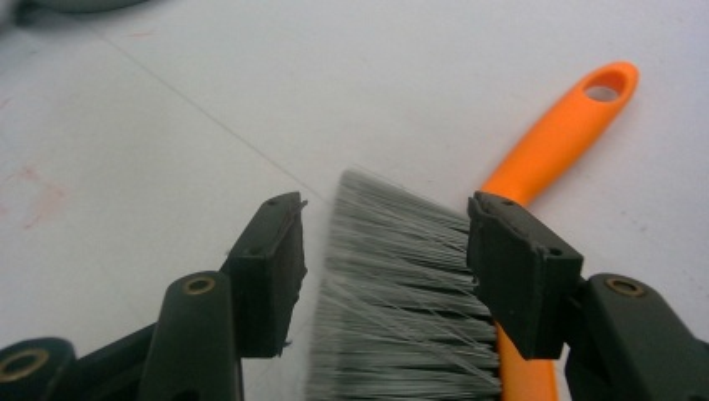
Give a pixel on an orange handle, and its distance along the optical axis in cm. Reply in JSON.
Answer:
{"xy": [559, 132], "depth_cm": 16.2}

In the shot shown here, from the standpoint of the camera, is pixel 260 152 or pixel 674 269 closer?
pixel 674 269

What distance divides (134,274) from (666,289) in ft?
0.722

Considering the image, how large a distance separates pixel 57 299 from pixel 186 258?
0.197ft

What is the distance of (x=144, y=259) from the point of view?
0.169m

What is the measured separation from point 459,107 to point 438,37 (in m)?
0.061

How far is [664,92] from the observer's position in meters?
0.183

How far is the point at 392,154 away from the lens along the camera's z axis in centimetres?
18.3

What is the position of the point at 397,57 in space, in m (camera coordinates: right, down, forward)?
(0.026, -0.087, 0.220)

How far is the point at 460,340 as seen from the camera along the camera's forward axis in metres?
0.136

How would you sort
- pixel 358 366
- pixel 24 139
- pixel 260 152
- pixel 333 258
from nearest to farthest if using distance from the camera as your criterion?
pixel 358 366, pixel 333 258, pixel 260 152, pixel 24 139

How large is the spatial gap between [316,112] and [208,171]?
67 millimetres

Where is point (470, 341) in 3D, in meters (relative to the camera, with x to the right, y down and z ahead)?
(0.044, 0.053, 0.136)

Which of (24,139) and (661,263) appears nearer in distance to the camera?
(661,263)

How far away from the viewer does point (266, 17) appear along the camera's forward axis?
0.258 m

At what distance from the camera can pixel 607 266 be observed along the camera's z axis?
14.3 centimetres

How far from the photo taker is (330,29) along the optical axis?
242 mm

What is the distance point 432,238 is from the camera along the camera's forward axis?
0.520 ft
